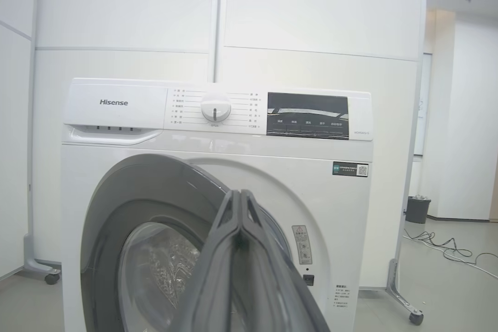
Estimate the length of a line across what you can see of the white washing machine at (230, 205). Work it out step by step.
Physical span ≈ 55.5 cm
Edge pixels: (62, 205), (368, 205)
Span in pixels = 368 - 62 = 306 px
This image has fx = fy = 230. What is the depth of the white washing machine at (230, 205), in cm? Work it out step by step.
Depth = focal length · physical span / span in pixels = 230 · 55.5 / 306 = 41.7 cm
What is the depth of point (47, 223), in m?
1.06
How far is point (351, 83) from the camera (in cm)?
97.6
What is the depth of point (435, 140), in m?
2.59
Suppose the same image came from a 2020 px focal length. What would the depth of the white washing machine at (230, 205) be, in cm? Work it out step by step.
Depth = focal length · physical span / span in pixels = 2020 · 55.5 / 306 = 366.4 cm
